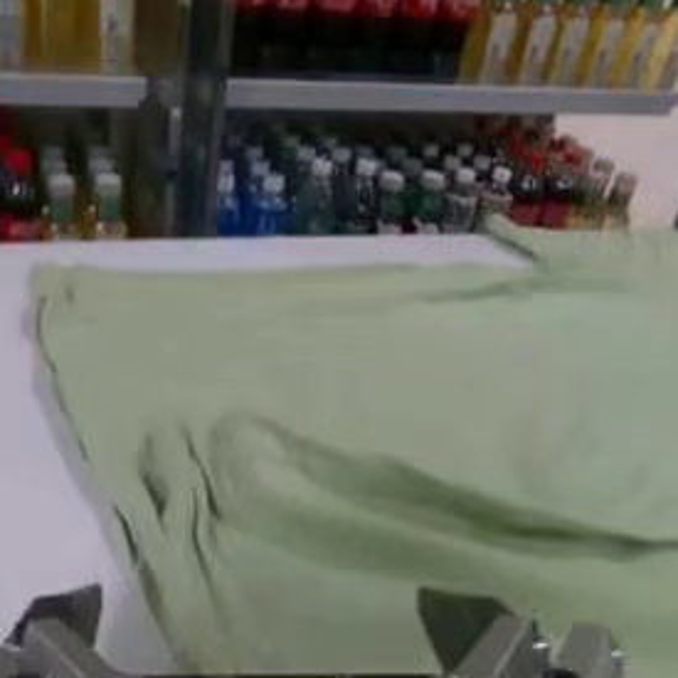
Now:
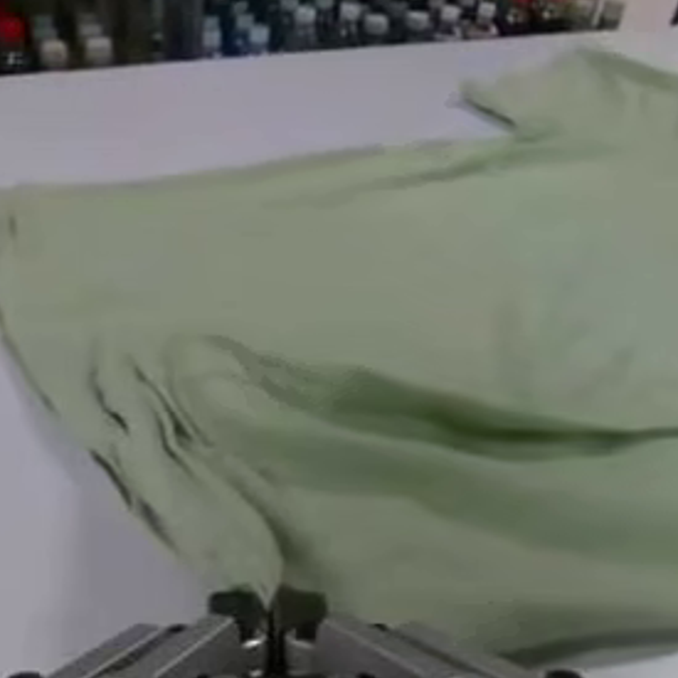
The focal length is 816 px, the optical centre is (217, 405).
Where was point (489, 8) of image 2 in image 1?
[504, 173]
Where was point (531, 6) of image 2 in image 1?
[545, 174]
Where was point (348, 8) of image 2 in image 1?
[365, 163]
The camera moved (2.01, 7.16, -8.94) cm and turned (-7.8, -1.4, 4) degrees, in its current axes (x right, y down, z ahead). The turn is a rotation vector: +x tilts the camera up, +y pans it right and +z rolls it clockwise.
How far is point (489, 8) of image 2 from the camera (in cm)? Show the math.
In image 1: (504, 173)
Lens distortion: small
Corrected for the turn = (504, 173) rotated by (7.8, 1.4, -4) degrees = (520, 23)
Shift in x = 520 - 489 = 31 px
Pixels from centre = 520 - 217 = 303 px
Depth = (focal length * move right - pixels from centre * move ahead) / shift = (816 * 2.01 - 303 * (-8.94)) / 31 = (1640.16 - (-2708.82)) / 31 = 4348.98 / 31 = 140.3 cm
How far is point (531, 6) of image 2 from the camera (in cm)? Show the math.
In image 1: (545, 174)
Lens distortion: small
Corrected for the turn = (545, 174) rotated by (7.8, 1.4, -4) degrees = (564, 20)
Shift in x = 564 - 531 = 33 px
Pixels from centre = 564 - 217 = 347 px
Depth = (focal length * move right - pixels from centre * move ahead) / shift = (816 * 2.01 - 347 * (-8.94)) / 33 = (1640.16 - (-3102.18)) / 33 = 4742.34 / 33 = 143.7 cm
